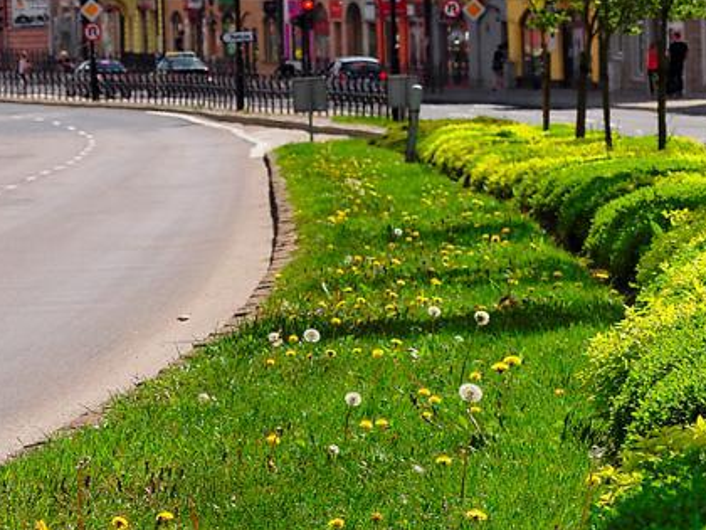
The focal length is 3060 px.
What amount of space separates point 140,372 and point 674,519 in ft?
33.0

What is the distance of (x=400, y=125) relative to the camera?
56.9 m

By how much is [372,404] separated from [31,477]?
1933 millimetres

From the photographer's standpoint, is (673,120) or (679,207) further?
(673,120)

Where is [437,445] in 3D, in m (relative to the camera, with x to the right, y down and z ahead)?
(0.32, 0.67, 11.44)

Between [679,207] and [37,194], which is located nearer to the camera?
[679,207]

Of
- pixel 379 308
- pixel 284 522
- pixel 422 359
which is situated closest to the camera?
pixel 284 522

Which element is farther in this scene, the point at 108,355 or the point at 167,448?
the point at 108,355

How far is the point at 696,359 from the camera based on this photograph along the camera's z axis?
10.0 metres

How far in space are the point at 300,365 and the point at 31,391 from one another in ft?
6.37

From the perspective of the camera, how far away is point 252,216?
36861 millimetres

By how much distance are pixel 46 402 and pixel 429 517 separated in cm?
595

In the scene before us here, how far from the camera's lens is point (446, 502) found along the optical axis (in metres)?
10.1

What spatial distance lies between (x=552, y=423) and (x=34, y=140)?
67718 millimetres

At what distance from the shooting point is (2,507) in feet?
34.9

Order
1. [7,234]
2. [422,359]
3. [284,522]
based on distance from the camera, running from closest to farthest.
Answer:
[284,522] → [422,359] → [7,234]

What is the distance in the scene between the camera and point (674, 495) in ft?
24.1

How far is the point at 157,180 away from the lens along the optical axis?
4964cm

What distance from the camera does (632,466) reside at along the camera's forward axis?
27.4 feet

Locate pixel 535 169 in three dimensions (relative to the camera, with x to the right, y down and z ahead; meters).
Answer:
(1.76, -0.93, 29.60)

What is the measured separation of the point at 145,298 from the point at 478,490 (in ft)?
43.1

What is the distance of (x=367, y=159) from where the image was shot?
46.2m

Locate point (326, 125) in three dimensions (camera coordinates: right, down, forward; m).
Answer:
(-0.66, -3.51, 76.94)
